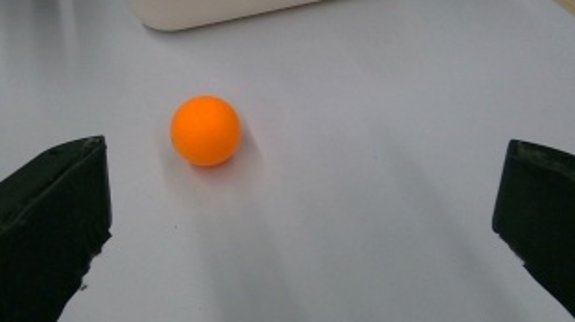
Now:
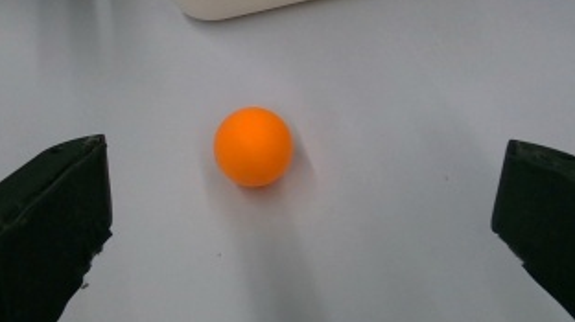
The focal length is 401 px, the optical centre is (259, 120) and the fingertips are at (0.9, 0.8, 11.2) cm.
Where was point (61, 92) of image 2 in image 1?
[27, 95]
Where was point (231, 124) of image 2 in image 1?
[186, 110]
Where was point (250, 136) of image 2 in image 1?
[203, 120]
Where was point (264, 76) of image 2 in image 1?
[217, 78]
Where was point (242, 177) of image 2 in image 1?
[196, 157]
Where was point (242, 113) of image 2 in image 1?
[196, 100]
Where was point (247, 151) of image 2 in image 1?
[201, 134]
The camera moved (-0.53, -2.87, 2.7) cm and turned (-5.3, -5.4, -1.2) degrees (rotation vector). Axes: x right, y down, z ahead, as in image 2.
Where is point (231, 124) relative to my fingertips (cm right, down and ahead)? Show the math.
Same point in image 1: (186, 110)
Lens distortion: small
Without the rotation = (186, 110) rotated by (5.3, 5.4, 1.2) degrees = (225, 72)
Disparity in y = 72 - 124 = -52 px
Pixels from centre = 72 - 120 = -48 px
Depth = (focal length * move down - pixels from centre * move ahead) / disparity = (401 * (-2.87) - (-48) * 2.7) / (-52) = (-1150.87 - (-129.6)) / (-52) = -1021.27 / (-52) = 19.6 cm
Right of the camera = (x - centre x) * depth / focal length = (231 - 259) * 19.6 / 401 = -1.4 cm
Down from the camera = (y - centre y) * depth / focal length = (124 - 120) * 19.6 / 401 = 0.2 cm
From the fingertips = (right, down, depth) - fingertips = (-1.4, 0.2, 19.6) - (0.9, 0.8, 11.2) = (-2.3, -0.6, 8.4) cm
Would closing now pinch that exact spot? no
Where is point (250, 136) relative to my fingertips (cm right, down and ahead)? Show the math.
Same point in image 1: (203, 120)
Lens distortion: small
Without the rotation = (203, 120) rotated by (5.3, 5.4, 1.2) degrees = (241, 82)
Disparity in y = 82 - 136 = -54 px
Pixels from centre = 82 - 120 = -38 px
Depth = (focal length * move down - pixels from centre * move ahead) / disparity = (401 * (-2.87) - (-38) * 2.7) / (-54) = (-1150.87 - (-102.6)) / (-54) = -1048.27 / (-54) = 19.4 cm
Right of the camera = (x - centre x) * depth / focal length = (250 - 259) * 19.4 / 401 = -0.4 cm
Down from the camera = (y - centre y) * depth / focal length = (136 - 120) * 19.4 / 401 = 0.8 cm
From the fingertips = (right, down, depth) - fingertips = (-0.4, 0.8, 19.4) - (0.9, 0.8, 11.2) = (-1.3, 0.0, 8.2) cm
Would closing now pinch that exact spot? no
